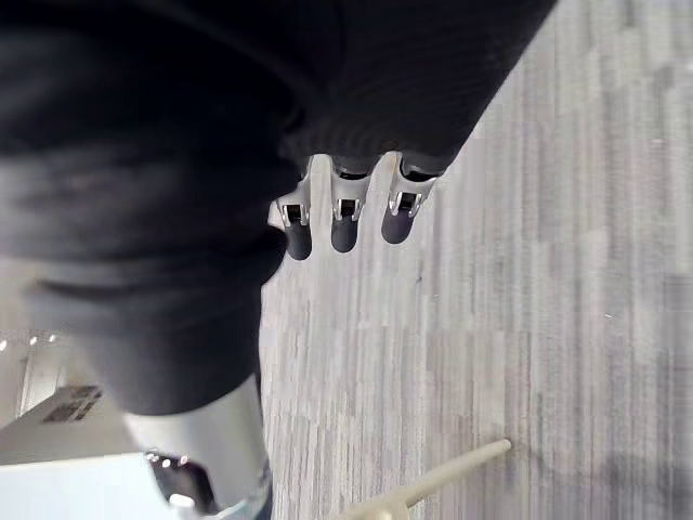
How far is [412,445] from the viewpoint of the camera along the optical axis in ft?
3.184

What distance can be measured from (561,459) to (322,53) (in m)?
0.805

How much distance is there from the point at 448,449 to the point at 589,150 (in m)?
0.758

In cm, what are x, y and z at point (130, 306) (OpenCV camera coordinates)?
(-3.1, 0.5, 4.8)

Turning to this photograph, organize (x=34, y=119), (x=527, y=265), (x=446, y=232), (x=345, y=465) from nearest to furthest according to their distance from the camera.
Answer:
(x=34, y=119) → (x=527, y=265) → (x=446, y=232) → (x=345, y=465)

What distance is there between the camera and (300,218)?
151mm

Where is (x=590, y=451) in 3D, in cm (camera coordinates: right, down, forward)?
(44.7, 31.5, 57.6)

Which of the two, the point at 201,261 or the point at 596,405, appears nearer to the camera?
the point at 201,261

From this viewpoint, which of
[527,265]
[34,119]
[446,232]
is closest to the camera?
[34,119]

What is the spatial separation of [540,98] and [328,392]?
1.295 meters

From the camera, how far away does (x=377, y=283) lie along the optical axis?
124.4cm

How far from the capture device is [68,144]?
3.7cm

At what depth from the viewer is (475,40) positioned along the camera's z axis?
0.167 feet

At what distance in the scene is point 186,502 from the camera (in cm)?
6.5

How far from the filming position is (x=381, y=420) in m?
1.110

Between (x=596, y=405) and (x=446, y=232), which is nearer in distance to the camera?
(x=596, y=405)

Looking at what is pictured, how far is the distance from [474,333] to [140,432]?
858 mm

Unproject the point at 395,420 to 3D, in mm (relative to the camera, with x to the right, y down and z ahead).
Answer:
(182, 470, 1045)

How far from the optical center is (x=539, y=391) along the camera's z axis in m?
0.666

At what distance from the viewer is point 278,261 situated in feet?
0.213

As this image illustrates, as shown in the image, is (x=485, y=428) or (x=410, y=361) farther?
(x=410, y=361)

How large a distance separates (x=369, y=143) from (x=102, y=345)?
6.2cm

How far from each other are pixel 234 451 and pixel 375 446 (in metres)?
1.205
